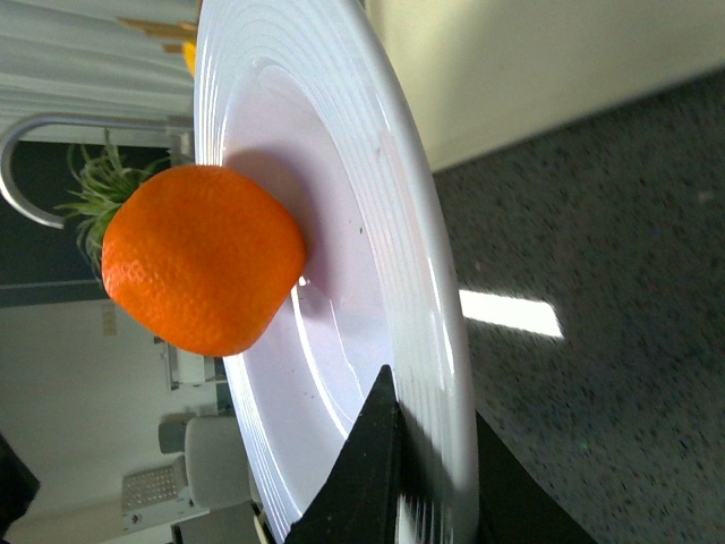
Question: Not the length, the width: how wide is the orange seen at (202, 257) (centimetres)?
Answer: 6.4

Question: how far is the plate seen at (383, 254) from the orange seen at (202, 257) in real life
Answer in centimetres.
Answer: 9.0

Question: Estimate depth: the plate. Answer in centimetres.
Answer: 7.8

